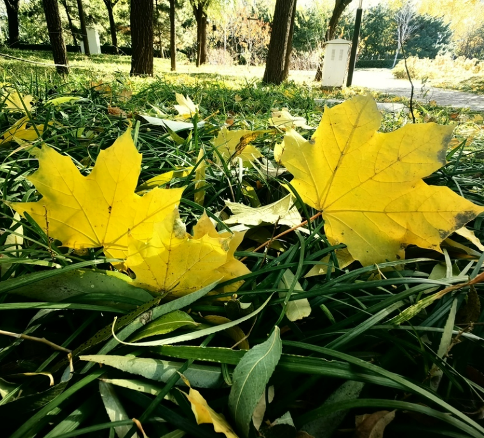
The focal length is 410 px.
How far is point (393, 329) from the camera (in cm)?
28.4
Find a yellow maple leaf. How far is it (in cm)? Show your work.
Location: (97, 200)
Endpoints: (10, 203), (176, 203)
Size in the image = 176 - 10 = 166 px
Physical size ≈ 11.7 cm
Depth = focal length * physical size / size in the image = 410 * 11.7 / 166 = 28.9 cm
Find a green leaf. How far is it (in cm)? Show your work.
Location: (159, 370)
Endpoints: (79, 357), (222, 378)
Size in the image = sqrt((222 - 79)^2 + (378 - 357)^2) = 145 px
Physical size ≈ 9.7 cm
Depth = focal length * physical size / size in the image = 410 * 9.7 / 145 = 27.4 cm
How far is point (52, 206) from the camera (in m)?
0.29
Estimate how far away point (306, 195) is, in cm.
30.4
